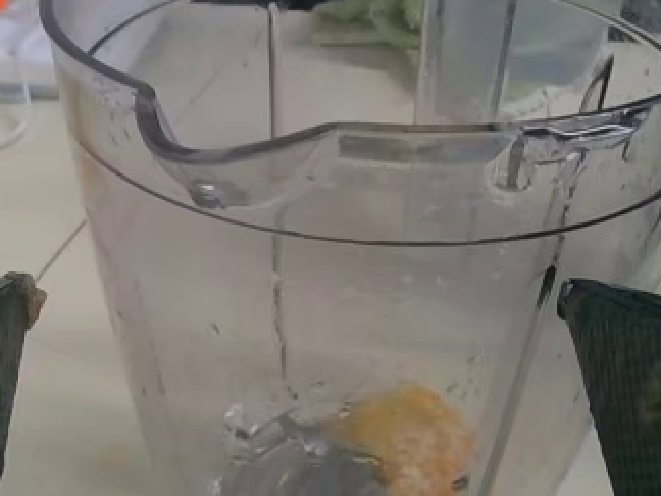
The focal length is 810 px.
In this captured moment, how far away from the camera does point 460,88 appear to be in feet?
0.69

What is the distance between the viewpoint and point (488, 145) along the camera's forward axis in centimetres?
9.7

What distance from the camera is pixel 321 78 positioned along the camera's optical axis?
0.21 m

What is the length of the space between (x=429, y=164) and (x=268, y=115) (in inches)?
4.68

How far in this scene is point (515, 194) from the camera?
0.10 meters

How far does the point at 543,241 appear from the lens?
10.9 cm

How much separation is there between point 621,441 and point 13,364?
6.9cm

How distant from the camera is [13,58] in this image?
0.49m

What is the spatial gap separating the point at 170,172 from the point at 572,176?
52mm

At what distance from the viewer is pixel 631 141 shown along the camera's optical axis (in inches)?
4.09

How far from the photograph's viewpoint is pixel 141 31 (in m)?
0.17

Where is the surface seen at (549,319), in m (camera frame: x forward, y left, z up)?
(0.120, -0.031, -0.010)

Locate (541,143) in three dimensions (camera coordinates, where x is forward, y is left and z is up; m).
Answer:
(0.098, -0.024, 0.012)

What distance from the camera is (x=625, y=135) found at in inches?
4.03

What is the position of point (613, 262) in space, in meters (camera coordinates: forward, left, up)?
(0.118, -0.039, -0.002)
